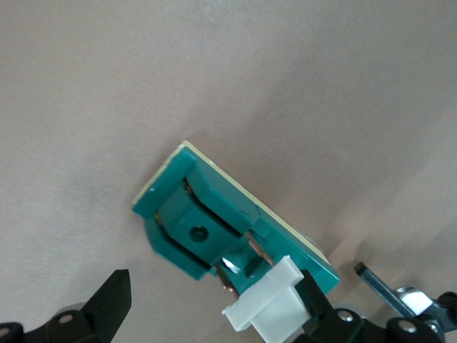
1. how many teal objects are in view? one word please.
one
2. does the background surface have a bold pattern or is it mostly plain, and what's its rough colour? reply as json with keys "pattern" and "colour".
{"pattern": "mostly plain", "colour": "greyish beige"}
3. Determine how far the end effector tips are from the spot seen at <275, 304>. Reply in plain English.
The spot seen at <275, 304> lies roughly 5.0 cm from the fingertips.
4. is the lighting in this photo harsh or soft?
fairly soft, with faint shadows
